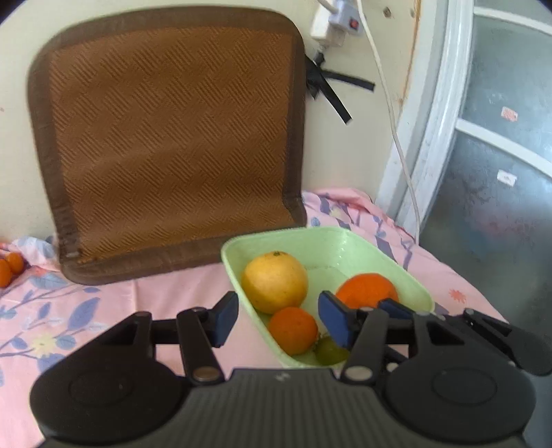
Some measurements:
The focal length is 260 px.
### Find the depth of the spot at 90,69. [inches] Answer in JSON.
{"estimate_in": 7.8}

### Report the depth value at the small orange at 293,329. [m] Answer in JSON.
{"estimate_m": 0.185}

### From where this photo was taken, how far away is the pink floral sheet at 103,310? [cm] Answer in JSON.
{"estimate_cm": 20.6}

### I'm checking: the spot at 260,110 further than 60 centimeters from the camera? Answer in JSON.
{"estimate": false}

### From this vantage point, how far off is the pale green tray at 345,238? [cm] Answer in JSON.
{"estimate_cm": 31.5}

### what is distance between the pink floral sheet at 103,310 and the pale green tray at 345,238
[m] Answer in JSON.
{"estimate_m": 0.291}

